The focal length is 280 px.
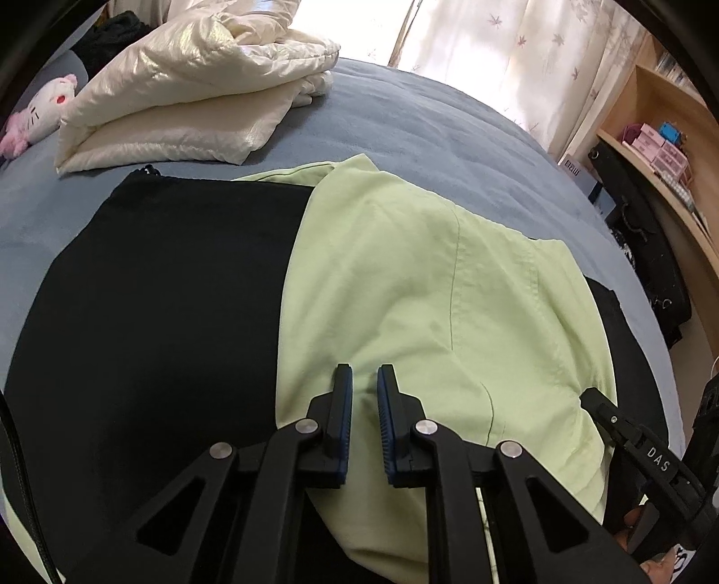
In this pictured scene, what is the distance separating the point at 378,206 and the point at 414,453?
12.3 centimetres

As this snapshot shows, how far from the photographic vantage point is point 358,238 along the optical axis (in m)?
0.132

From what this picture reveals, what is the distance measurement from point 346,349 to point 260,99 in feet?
0.718

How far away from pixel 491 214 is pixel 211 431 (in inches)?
11.93

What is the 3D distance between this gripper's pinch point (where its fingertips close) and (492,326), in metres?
0.082

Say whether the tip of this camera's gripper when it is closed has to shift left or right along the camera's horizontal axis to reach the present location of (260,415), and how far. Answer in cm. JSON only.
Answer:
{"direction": "left", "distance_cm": 3.8}

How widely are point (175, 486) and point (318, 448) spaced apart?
42 millimetres

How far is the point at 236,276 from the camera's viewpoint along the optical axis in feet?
0.415

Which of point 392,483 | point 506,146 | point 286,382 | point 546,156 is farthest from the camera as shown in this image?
point 546,156

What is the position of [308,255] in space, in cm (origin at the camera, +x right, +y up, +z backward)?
(-2.3, 2.3, -12.7)

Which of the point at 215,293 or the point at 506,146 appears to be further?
the point at 506,146

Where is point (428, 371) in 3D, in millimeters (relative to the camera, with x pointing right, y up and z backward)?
(31, -30, -119)

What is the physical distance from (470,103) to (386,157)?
700mm

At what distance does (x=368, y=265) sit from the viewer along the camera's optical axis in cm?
12.7

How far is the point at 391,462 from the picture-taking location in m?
0.066

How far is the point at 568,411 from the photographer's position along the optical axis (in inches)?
5.05

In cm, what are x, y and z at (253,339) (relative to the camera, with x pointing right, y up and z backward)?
(-4.5, -1.5, -11.3)

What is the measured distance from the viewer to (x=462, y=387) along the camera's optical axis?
0.386 ft

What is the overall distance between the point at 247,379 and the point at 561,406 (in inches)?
6.91

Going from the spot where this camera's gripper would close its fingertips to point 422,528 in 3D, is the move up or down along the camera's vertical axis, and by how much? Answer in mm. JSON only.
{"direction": "down", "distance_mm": 54}

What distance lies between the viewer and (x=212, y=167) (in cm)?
19.1

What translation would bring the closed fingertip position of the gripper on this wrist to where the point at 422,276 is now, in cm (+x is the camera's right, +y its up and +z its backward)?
(3.3, 4.9, -1.0)

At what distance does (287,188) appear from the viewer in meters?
0.168

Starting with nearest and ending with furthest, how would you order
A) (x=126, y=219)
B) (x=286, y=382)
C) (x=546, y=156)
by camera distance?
(x=286, y=382)
(x=126, y=219)
(x=546, y=156)

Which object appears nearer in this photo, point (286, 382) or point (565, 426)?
point (286, 382)

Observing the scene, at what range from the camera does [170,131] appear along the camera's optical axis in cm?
16.1
